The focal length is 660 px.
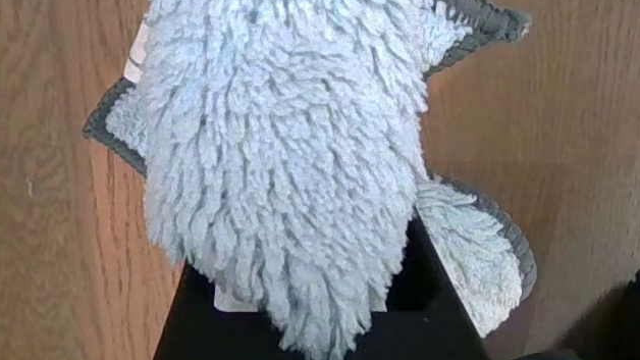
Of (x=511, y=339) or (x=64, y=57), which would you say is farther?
(x=511, y=339)

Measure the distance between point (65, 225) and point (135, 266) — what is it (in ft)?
0.211

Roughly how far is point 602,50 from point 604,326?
0.241 meters

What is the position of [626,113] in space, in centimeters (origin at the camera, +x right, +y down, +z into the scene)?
(21.8, -4.9, 50.9)

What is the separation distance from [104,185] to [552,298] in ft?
1.227

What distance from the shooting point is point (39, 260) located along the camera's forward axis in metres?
0.515

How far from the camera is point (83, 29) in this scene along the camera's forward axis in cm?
43.5

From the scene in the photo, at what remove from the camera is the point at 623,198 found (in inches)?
21.36

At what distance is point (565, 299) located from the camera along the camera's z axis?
22.86 inches

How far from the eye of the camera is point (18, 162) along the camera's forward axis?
474 millimetres

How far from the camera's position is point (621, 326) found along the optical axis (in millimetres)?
561

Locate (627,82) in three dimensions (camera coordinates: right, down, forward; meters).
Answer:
(0.214, -0.070, 0.498)

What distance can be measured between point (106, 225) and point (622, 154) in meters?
0.393

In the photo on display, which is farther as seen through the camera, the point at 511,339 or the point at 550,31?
the point at 511,339

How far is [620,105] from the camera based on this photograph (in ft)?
1.661

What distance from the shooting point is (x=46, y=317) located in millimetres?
541

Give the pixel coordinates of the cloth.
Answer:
[286, 153]
